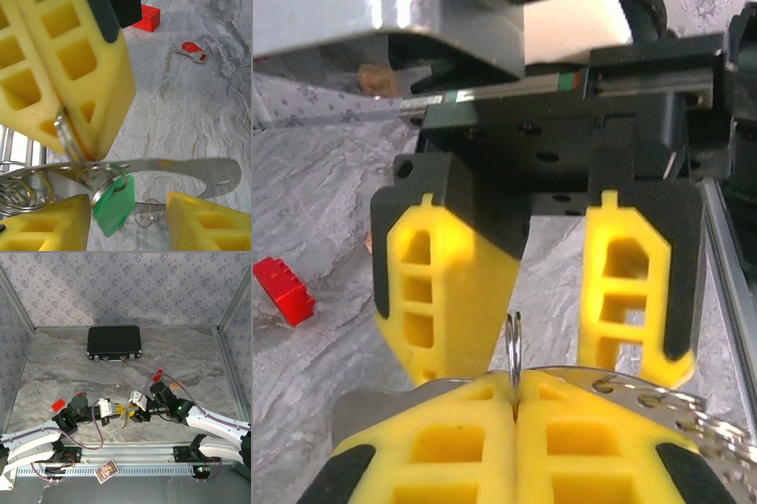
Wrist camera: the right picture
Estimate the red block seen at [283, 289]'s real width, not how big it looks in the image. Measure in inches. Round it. 1
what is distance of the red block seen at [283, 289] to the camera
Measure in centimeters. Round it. 35
